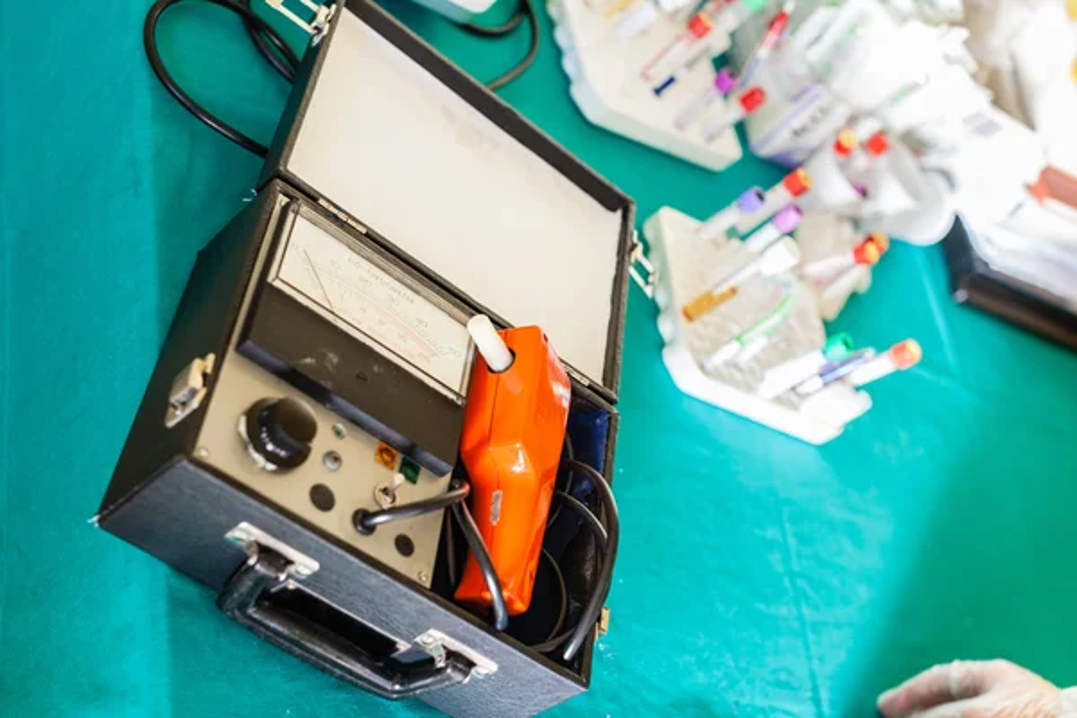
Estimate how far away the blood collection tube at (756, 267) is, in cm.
118.8
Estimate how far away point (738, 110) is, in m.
1.380
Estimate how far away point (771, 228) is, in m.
1.210
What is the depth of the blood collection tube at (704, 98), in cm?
135.4
